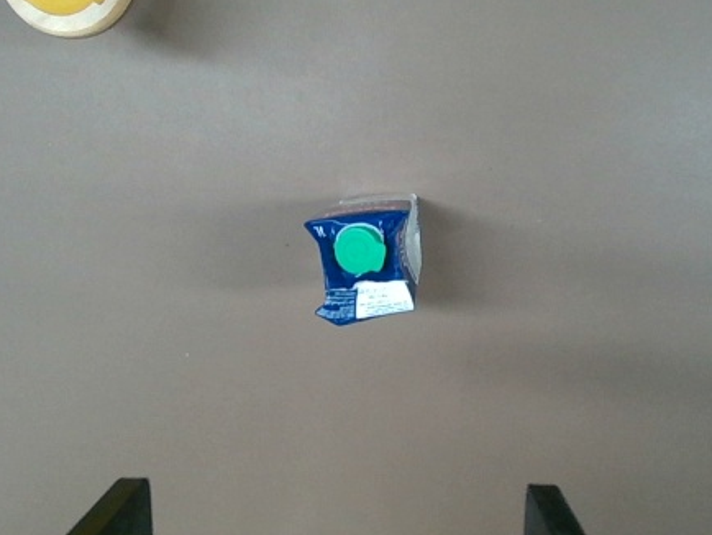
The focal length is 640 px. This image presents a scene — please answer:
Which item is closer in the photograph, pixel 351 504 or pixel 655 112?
pixel 655 112

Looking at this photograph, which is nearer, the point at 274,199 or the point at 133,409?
the point at 274,199

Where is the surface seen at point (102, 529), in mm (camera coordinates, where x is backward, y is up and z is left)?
(-126, -52, 50)

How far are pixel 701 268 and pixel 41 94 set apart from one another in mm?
655

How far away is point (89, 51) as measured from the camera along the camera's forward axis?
0.61 m

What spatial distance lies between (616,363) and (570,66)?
28.6 cm

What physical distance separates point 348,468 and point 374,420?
0.06 meters

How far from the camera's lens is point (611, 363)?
2.009 feet

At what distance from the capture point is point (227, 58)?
23.74 inches

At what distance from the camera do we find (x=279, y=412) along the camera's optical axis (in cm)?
65.4

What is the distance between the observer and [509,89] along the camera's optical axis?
583mm

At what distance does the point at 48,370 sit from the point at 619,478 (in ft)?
1.97

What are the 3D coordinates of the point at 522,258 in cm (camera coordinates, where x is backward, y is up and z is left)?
(-60.5, 0.8, -16.0)

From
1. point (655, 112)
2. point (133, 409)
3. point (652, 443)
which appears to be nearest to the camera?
point (655, 112)

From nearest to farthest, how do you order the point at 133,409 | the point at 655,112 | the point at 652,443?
the point at 655,112 → the point at 652,443 → the point at 133,409

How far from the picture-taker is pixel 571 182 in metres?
0.59

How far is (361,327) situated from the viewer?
0.63m

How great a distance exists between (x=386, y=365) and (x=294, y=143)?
0.23m

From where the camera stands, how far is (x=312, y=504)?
26.26 inches

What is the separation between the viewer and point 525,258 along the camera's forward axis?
605 mm

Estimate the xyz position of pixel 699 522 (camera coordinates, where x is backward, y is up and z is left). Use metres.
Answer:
(-0.629, -0.262, -0.352)

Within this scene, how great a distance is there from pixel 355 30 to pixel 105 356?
410 millimetres
